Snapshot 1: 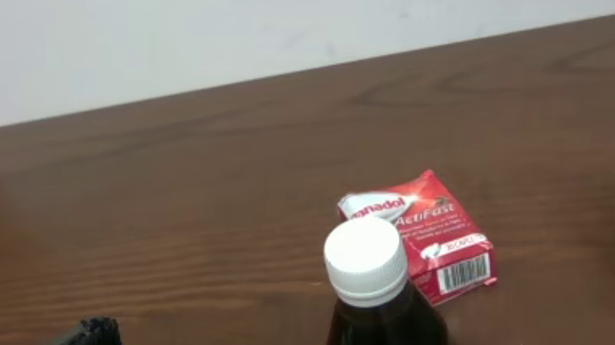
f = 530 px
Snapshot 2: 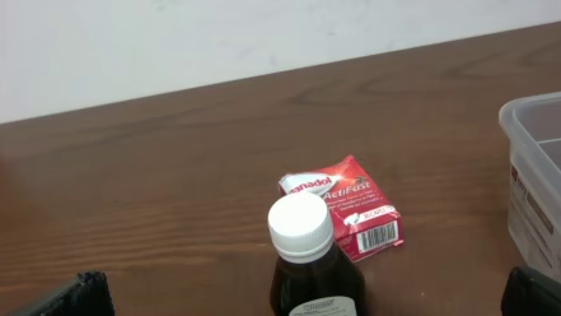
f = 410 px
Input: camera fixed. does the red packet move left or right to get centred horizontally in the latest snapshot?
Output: Left
